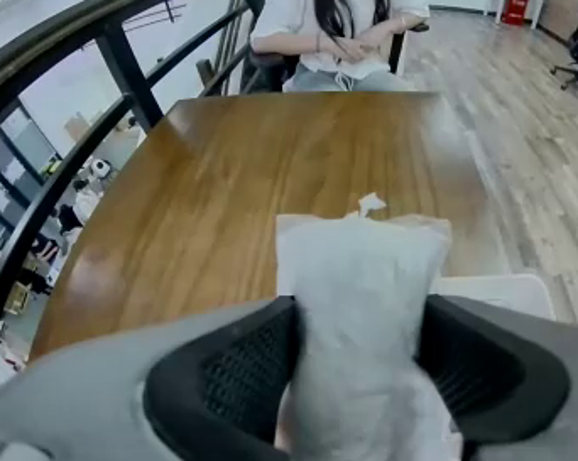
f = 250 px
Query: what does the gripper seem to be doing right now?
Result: holding a white packet over a table
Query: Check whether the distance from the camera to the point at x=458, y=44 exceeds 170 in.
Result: no
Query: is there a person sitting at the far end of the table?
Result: yes, someone in a white top
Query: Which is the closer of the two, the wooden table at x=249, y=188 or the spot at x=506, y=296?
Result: spot at x=506, y=296
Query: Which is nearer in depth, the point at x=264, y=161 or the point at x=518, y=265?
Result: point at x=264, y=161
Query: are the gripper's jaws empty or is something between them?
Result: there's a whitish packet between them.
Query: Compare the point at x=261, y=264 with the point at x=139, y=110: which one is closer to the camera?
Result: point at x=261, y=264
